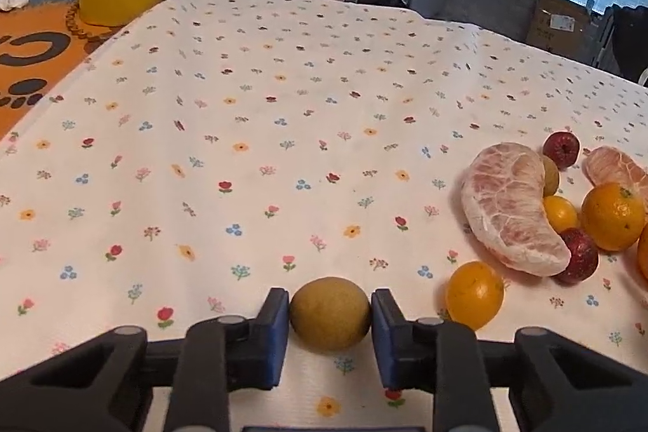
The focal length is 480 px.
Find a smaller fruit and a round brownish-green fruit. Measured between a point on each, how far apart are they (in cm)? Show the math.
Smaller fruit: pixel (582, 263), depth ≈ 19.7 cm
Round brownish-green fruit: pixel (328, 312), depth ≈ 14.4 cm
Gap across the image ≈ 11.7 cm
Depth gap = 19.7 − 14.4 = 5.3 cm
Straight-line distance = √(gap across the image² + depth gap²) = √(11.7² + 5.3²) = 12.8 cm
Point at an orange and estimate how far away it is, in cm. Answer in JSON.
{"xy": [610, 209], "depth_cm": 21.9}
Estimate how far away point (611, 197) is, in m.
0.221
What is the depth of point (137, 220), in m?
0.186
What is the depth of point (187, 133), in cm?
24.0
